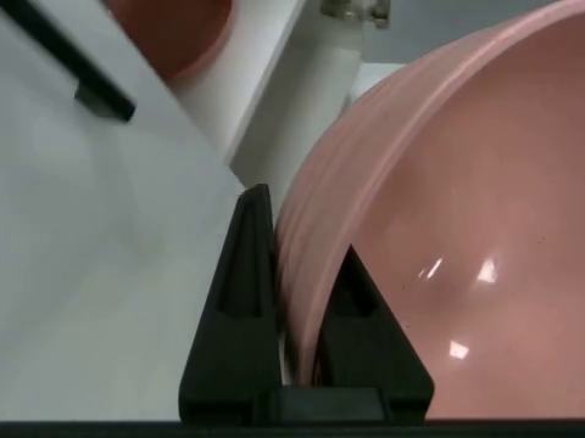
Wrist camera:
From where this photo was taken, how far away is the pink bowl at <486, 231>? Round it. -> 0.17 m
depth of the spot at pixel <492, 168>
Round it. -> 0.16 m
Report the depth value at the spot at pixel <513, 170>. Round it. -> 0.16 m
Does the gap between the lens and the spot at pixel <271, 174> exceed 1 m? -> no
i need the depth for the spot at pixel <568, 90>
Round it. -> 0.13 m
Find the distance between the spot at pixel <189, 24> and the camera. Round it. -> 0.39 m
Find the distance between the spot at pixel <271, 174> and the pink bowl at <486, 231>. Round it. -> 0.50 m
